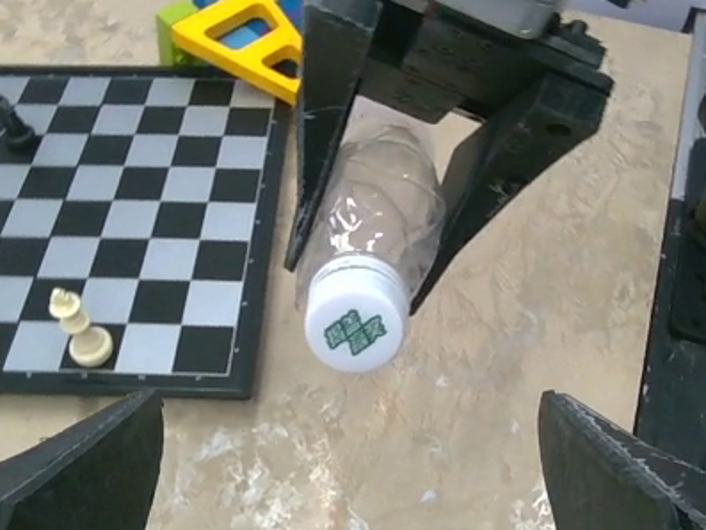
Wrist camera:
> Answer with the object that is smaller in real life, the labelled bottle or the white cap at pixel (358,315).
white cap
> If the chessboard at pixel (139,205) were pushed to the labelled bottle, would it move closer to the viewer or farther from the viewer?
closer
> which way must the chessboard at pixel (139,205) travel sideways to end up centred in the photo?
right
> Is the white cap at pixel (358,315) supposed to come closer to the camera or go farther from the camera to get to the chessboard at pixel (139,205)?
farther
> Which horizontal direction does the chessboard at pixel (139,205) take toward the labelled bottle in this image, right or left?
right
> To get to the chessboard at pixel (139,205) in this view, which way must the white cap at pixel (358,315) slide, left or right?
left
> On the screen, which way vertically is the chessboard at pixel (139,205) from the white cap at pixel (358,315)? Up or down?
up
